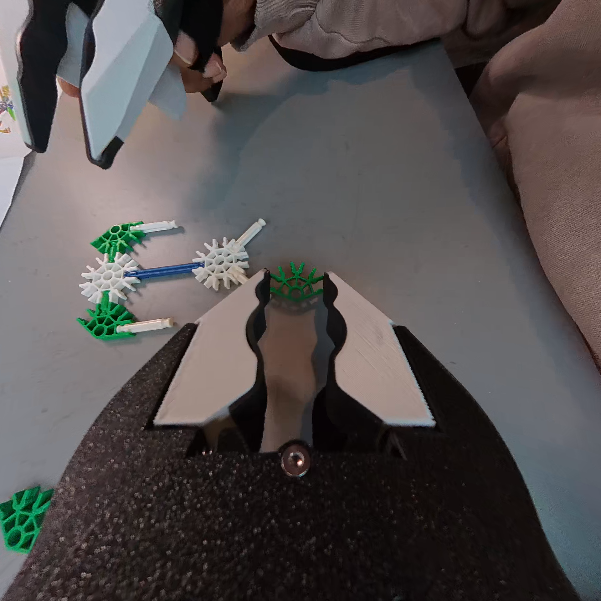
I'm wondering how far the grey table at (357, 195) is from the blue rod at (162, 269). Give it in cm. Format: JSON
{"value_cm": 15.1}
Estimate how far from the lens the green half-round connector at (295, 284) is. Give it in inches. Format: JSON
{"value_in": 6.0}
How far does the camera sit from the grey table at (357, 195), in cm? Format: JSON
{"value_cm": 19.3}
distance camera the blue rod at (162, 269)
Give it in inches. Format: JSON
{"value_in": 6.7}
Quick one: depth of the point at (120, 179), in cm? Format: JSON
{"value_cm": 20.7}
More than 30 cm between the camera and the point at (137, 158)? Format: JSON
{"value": false}
